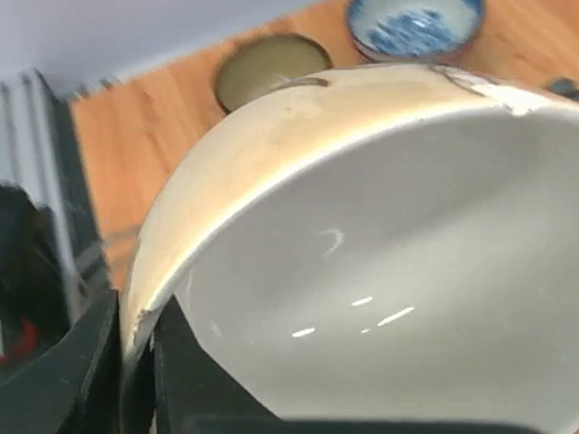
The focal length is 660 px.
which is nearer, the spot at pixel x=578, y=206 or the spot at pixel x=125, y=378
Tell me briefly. The spot at pixel x=125, y=378, by the look of it.
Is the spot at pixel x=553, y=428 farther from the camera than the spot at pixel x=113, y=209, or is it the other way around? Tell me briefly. The farther one is the spot at pixel x=113, y=209.
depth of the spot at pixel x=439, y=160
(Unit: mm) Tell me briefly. 172 mm.
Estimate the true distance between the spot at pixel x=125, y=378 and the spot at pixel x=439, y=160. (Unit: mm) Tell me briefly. ~103 mm
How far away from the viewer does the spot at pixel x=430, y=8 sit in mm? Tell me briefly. The camera is 659 mm from the spot at pixel x=430, y=8.
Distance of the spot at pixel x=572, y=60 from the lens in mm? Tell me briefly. Maybe 660 mm.
